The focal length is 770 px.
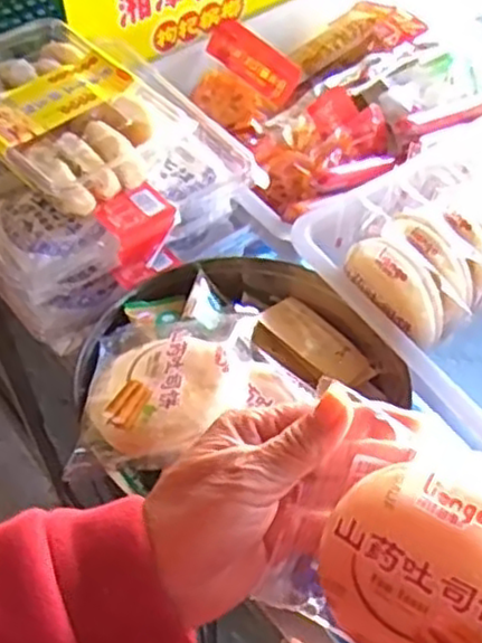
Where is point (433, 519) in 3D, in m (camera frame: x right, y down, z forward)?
(0.074, 0.076, 0.288)

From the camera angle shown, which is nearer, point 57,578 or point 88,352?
point 57,578

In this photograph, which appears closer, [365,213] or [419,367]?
[419,367]

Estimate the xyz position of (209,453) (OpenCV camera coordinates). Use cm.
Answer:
(-1.2, 5.3, 30.5)

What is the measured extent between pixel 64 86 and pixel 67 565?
1.293 ft

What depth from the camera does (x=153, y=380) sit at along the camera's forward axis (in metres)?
0.490

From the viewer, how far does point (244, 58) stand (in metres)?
0.749

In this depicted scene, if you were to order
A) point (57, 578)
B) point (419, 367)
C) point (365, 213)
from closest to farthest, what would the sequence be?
1. point (57, 578)
2. point (419, 367)
3. point (365, 213)

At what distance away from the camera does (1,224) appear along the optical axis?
0.565m

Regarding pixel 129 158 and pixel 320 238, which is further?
pixel 320 238

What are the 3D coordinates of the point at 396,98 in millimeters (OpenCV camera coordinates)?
(145, -207, 727)

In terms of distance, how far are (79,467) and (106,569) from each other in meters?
0.181

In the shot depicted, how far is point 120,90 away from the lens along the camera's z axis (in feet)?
1.919

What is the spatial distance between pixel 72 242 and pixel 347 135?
26.3 cm

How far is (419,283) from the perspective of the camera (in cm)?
54.6

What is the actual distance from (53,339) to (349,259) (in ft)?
0.759

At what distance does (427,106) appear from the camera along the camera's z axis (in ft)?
2.406

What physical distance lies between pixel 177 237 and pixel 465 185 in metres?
0.227

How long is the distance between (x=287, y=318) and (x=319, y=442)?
29.1 centimetres

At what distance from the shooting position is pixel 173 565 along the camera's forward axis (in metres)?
0.294

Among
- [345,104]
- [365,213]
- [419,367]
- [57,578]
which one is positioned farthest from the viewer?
[345,104]

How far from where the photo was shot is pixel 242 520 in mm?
293

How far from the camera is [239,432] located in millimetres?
321
